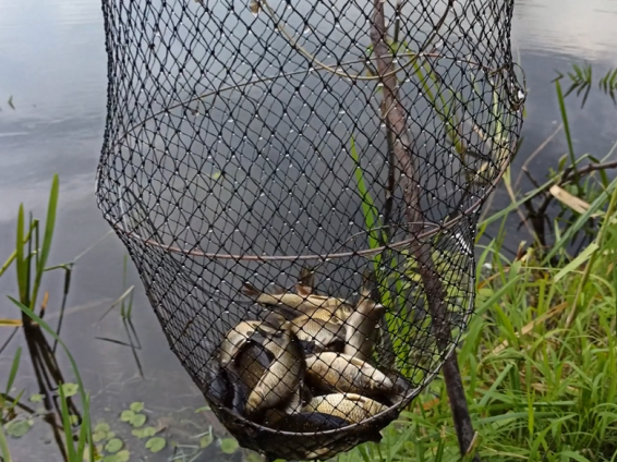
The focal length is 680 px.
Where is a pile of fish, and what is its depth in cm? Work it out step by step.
Pixel: (304, 361)
Opposite edges: (213, 367), (402, 376)
Span in pixels = √((402 − 213)² + (376 − 367)²) = 189 px
Physical span ≈ 16.5 cm
Distance from the camera = focal length × physical span / span in pixels = 680 × 16.5 / 189 = 59.4 cm
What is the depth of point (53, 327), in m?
1.22
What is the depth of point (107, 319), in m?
1.25
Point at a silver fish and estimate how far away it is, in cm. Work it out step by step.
Pixel: (299, 302)
Opposite edges: (242, 291), (351, 309)
Span in pixels = √((351 − 242)² + (309 − 291)²) = 110 px
Physical span ≈ 10.1 cm
Distance from the camera = focal length × physical span / span in pixels = 680 × 10.1 / 110 = 62.4 cm
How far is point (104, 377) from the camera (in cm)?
114.3
